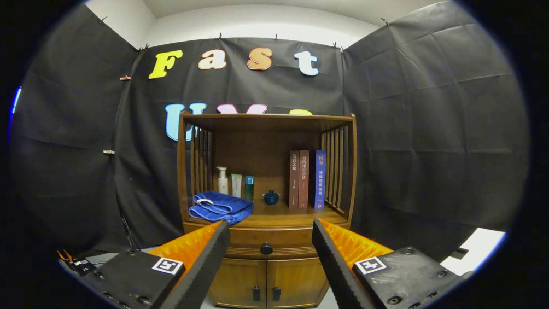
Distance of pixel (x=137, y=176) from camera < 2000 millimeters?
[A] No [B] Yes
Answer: [B]
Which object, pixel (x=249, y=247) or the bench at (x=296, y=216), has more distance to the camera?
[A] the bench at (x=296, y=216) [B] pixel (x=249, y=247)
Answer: [A]
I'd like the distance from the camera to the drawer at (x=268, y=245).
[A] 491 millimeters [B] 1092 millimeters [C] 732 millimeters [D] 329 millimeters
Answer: [A]
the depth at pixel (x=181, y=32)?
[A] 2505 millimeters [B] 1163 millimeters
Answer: [B]
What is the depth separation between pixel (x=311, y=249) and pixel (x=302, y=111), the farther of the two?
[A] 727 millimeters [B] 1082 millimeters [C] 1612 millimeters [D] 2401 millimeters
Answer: [A]
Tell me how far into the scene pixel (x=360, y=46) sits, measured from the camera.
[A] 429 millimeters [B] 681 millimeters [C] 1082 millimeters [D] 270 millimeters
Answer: [C]
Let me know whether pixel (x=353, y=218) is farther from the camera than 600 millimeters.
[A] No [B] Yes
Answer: [B]
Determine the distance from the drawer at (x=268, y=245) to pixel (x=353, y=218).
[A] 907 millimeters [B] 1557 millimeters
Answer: [A]
